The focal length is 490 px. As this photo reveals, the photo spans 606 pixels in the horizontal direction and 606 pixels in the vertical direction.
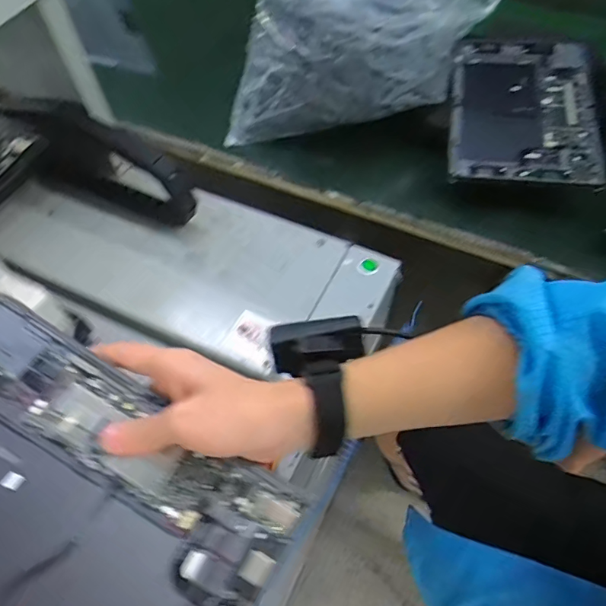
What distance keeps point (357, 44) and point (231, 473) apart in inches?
18.24

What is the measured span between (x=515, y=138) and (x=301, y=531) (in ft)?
2.74

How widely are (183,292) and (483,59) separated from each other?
0.49 metres

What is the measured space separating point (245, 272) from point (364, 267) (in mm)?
146

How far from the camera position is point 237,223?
0.65 meters

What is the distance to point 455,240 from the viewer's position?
0.58 m

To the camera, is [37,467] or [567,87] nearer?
[37,467]

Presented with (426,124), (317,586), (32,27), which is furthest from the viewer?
(317,586)

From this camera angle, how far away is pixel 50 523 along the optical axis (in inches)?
11.26

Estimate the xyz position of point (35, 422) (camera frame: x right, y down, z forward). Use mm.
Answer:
(-168, 75, 304)

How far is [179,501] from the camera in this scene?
0.31 metres

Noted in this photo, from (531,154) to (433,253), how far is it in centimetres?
15.8

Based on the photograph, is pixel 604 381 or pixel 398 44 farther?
pixel 398 44

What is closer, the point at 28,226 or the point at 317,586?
the point at 28,226

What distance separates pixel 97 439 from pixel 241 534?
0.363 feet

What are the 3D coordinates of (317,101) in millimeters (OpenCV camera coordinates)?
(17, -238, 588)

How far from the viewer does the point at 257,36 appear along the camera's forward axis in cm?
59.5

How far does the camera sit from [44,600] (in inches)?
10.60

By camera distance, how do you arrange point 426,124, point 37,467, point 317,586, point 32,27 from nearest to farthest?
point 37,467
point 32,27
point 426,124
point 317,586

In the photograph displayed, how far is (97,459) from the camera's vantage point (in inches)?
12.03

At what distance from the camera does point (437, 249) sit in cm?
59.8

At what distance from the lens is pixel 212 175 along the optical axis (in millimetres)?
668

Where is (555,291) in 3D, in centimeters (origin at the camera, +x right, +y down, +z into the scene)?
(16.8, -0.8, 33.0)
